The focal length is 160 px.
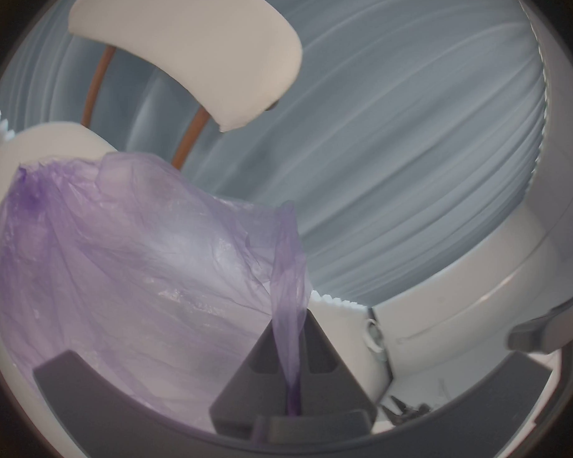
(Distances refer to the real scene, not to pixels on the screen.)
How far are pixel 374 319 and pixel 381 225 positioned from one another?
159.2 cm

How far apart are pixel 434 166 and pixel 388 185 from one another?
0.689 ft

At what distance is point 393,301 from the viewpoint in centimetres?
157.6

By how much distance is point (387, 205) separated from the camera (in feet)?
1.865

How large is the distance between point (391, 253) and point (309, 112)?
0.922 metres

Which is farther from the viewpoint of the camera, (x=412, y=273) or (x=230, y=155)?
(x=412, y=273)

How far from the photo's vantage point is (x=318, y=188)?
1.676 feet

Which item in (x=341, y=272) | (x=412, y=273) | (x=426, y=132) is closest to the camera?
(x=426, y=132)

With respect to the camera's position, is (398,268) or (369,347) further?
(369,347)

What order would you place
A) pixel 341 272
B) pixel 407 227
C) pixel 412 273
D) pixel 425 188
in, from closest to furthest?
pixel 425 188 → pixel 407 227 → pixel 341 272 → pixel 412 273

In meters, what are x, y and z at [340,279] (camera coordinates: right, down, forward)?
(0.369, 0.347, 1.046)

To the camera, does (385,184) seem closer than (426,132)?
No

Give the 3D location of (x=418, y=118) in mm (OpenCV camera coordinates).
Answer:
(386, -323, 324)

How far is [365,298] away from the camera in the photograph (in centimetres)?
141.7

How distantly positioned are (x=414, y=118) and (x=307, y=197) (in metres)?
0.421

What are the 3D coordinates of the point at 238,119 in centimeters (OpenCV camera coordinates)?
(-5.9, -13.3, 16.9)

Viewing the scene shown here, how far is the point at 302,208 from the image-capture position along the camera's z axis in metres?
0.549

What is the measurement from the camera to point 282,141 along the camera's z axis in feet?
1.232

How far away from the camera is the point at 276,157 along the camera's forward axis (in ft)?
1.306

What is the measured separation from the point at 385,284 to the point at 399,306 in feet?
2.105

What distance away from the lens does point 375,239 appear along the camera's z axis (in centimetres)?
74.5

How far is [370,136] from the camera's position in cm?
37.7

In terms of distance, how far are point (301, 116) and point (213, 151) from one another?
225mm
